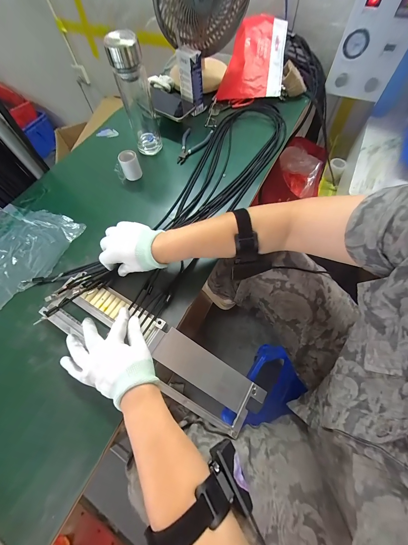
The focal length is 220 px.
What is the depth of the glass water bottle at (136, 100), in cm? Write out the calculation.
Opposite edges: (116, 30), (157, 153)
True size across the view ≈ 29.8 cm
Size in the image = √((157 - 116)² + (153 - 30)²) = 130 px
Depth = focal length · true size / size in the image = 220 · 29.8 / 130 = 50.4 cm
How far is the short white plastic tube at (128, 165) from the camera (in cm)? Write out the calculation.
Opposite edges: (124, 150), (134, 181)
True size across the view ≈ 7.7 cm
Size in the image = √((134 - 124)² + (181 - 150)²) = 33 px
Depth = focal length · true size / size in the image = 220 · 7.7 / 33 = 51.3 cm
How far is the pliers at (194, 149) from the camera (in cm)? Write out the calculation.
Opposite edges: (188, 128), (180, 164)
True size across the view ≈ 9.7 cm
Size in the image = √((188 - 180)² + (164 - 128)²) = 37 px
Depth = focal length · true size / size in the image = 220 · 9.7 / 37 = 57.7 cm
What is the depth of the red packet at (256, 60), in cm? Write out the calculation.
Opposite edges: (262, 14), (239, 105)
True size across the view ≈ 27.8 cm
Size in the image = √((262 - 239)² + (105 - 14)²) = 94 px
Depth = focal length · true size / size in the image = 220 · 27.8 / 94 = 65.1 cm
